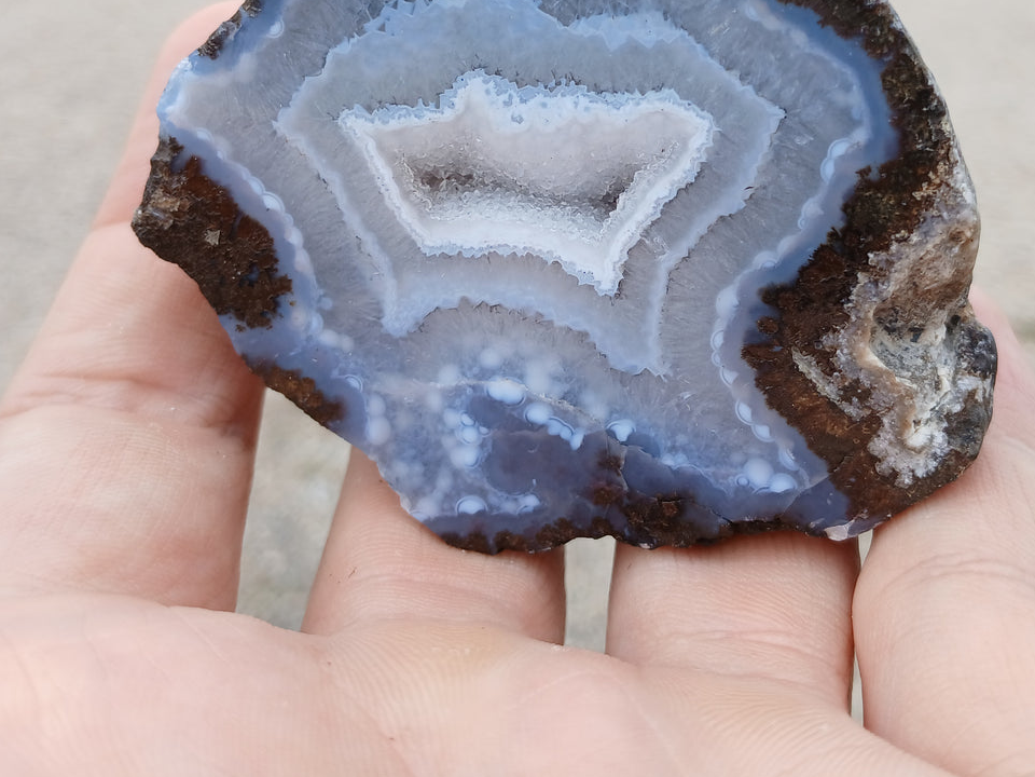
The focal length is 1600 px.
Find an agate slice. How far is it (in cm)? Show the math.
Position in the image: (583, 210)
Edge pixels: (190, 60), (994, 372)
Size in the image = √((994 - 190)² + (372 - 60)²) = 862 px
True size ≈ 6.8 cm
Depth = focal length · true size / size in the image = 1600 · 6.8 / 862 = 12.6 cm
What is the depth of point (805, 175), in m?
0.122
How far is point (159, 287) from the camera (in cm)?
13.8
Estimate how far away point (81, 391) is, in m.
0.130
